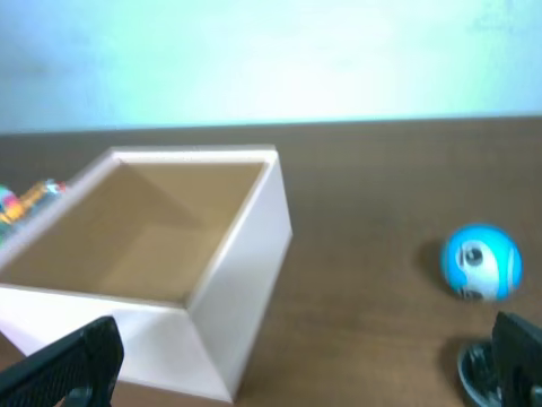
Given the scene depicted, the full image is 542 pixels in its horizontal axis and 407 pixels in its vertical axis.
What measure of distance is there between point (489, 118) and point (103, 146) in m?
0.652

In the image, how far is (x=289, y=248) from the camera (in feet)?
1.255

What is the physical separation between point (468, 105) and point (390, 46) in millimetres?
156

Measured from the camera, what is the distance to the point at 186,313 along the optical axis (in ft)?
0.684

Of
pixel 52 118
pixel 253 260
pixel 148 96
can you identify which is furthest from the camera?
pixel 52 118

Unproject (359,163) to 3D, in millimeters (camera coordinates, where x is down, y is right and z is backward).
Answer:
(-54, 121, -491)

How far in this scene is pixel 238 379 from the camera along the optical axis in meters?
0.277

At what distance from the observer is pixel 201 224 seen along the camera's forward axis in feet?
1.431

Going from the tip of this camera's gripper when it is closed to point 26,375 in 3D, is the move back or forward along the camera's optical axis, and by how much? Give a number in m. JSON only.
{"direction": "back", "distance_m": 0.025}

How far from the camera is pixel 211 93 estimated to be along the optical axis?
664 millimetres

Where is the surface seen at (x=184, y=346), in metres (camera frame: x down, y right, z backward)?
(0.089, -0.053, -0.231)

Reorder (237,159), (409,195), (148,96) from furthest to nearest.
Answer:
(148,96)
(409,195)
(237,159)

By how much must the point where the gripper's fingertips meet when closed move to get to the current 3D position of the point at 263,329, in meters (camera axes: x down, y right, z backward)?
(0.071, -0.012, -0.214)

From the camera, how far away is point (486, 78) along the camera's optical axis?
52.6 centimetres

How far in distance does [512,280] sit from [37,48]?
0.832 meters

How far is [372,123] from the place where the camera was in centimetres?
58.0

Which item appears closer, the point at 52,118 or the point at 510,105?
the point at 510,105

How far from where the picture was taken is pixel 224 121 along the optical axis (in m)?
0.688

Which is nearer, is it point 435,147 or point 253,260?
point 253,260

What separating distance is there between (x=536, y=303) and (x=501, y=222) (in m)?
0.102

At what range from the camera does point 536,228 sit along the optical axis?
34.0cm

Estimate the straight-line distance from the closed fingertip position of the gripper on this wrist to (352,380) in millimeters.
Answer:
196

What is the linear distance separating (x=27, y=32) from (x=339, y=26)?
56.6 centimetres

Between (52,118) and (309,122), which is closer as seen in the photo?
(309,122)

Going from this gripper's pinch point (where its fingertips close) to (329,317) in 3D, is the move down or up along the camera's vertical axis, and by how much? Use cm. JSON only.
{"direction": "down", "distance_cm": 6.1}

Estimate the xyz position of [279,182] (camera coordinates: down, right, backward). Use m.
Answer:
(-0.020, 0.009, -0.347)

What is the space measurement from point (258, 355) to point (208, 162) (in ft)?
0.632
